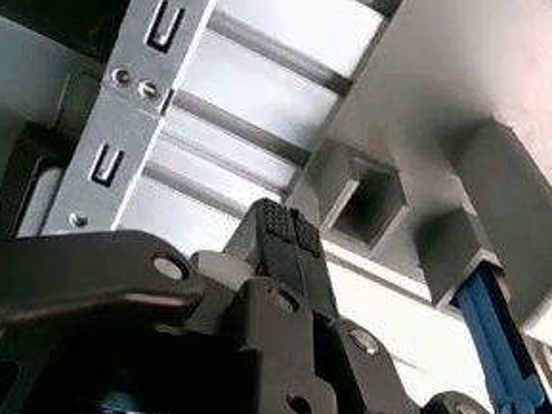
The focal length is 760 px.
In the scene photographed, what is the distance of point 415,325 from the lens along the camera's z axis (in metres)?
0.42

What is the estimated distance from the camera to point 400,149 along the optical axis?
0.37m

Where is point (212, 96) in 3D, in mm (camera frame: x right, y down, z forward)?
(-30, -51, 364)

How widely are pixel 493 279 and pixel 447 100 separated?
8.5 cm

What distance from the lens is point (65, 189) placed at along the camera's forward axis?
19.4cm

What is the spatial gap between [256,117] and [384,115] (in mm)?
60

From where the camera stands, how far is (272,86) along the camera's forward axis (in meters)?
0.36

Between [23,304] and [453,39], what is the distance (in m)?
0.29

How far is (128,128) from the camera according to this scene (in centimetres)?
18.6

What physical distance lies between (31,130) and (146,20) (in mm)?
46

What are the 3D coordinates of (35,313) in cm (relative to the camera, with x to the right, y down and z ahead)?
(-2.9, 1.3, 8.9)

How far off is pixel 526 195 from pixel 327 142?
0.336ft

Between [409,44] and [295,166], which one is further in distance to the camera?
[295,166]

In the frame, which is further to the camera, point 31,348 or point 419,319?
point 419,319

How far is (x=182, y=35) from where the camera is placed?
0.580 feet

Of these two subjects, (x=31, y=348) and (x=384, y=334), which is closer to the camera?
(x=31, y=348)

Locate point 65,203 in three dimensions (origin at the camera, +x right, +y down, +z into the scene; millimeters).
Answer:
(-55, -1, 195)

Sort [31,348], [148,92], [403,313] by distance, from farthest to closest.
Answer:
1. [403,313]
2. [148,92]
3. [31,348]

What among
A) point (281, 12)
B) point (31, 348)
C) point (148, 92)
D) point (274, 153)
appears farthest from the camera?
point (274, 153)

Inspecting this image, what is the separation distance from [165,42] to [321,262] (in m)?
0.07

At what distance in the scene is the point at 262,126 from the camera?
1.214 ft

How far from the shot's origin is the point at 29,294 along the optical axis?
91 mm

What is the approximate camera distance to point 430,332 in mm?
424
